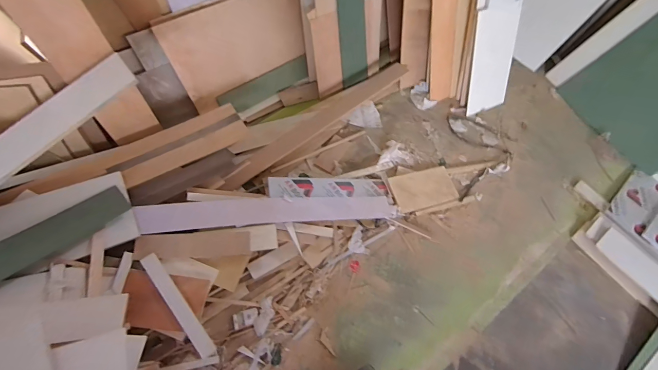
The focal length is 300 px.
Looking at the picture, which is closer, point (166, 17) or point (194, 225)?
point (194, 225)

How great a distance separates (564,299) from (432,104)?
49.28 inches

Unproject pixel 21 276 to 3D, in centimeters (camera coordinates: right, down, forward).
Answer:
(-103.4, 30.7, 100.5)

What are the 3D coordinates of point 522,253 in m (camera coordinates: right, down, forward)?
(0.991, 0.352, 1.536)

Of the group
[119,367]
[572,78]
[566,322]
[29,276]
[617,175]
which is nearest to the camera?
[119,367]

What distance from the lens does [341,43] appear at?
1.705 meters

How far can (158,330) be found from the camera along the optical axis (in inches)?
43.38

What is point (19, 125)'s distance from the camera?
1.034 meters

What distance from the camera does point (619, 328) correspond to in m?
1.365

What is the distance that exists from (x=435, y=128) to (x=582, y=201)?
0.906 metres

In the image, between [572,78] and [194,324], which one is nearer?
[194,324]

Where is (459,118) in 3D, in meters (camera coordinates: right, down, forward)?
(0.838, -0.426, 1.915)

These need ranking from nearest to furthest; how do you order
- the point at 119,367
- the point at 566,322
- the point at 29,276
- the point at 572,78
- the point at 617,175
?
1. the point at 119,367
2. the point at 29,276
3. the point at 566,322
4. the point at 617,175
5. the point at 572,78

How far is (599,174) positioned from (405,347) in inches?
60.47

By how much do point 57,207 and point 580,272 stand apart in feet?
7.713

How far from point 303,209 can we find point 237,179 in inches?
14.05

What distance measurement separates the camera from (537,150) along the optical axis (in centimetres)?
180.0

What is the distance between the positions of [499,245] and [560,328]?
1.374 feet

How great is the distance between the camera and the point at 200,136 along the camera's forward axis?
1413 millimetres

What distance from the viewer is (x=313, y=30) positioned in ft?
5.230

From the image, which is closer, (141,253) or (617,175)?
(141,253)

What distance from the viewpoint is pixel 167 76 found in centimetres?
158.3

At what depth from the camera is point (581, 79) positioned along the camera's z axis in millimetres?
2033
